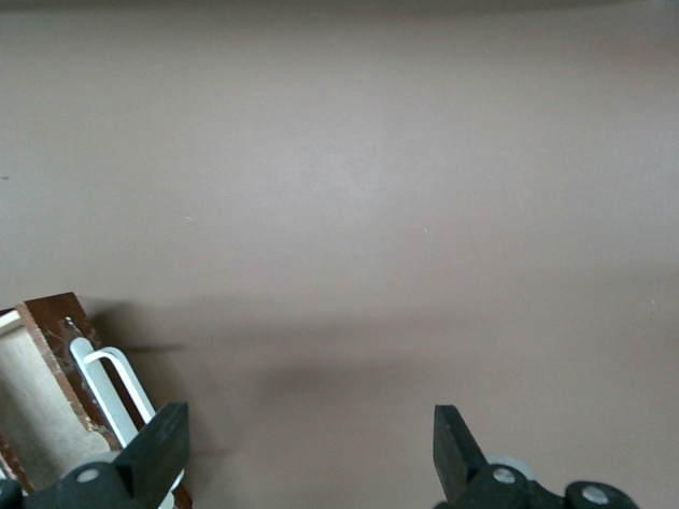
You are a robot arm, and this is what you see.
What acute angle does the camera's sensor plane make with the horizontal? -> 5 deg
